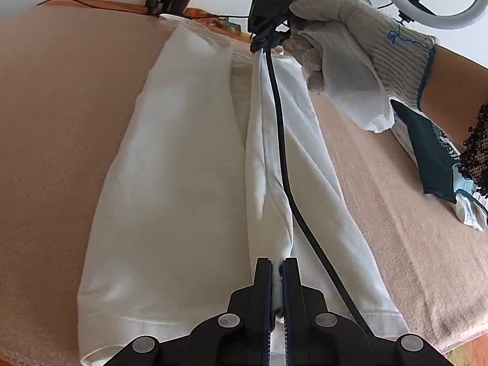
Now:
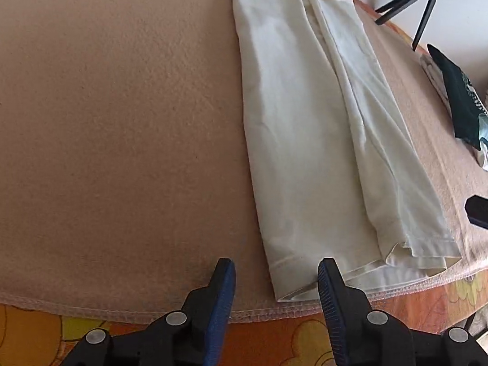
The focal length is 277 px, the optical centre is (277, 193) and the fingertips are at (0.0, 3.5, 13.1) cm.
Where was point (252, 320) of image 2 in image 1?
out of view
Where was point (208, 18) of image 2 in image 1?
[119, 85]
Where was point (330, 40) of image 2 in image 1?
[256, 99]
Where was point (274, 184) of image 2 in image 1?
[103, 238]
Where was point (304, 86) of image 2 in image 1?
[195, 147]
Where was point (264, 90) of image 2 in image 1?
[134, 147]
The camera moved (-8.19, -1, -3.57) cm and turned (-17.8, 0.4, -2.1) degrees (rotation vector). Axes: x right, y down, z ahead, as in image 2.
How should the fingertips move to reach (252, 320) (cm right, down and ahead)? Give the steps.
Match in image 1: out of view, so can't triangulate
Depth by eye ~ 12.2 cm
Right of the camera ~ -1.2 cm
Down from the camera ~ 6.0 cm
Offset = (right, down, depth) - fingertips = (-1.2, 6.0, 12.2) - (0.0, 3.5, 13.1) = (-1.2, 2.5, -0.9) cm
Between the fingers? no
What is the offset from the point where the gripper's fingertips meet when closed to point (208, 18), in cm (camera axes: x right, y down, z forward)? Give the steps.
Match in image 1: (119, 85)
Lens distortion: too large to triangulate
Depth by eye ~ 20.5 cm
Right of the camera ~ -6.1 cm
Down from the camera ~ -15.6 cm
Offset = (right, down, depth) - fingertips = (-6.1, -15.6, 20.5) - (0.0, 3.5, 13.1) = (-6.1, -19.1, 7.4) cm
Between the fingers? no
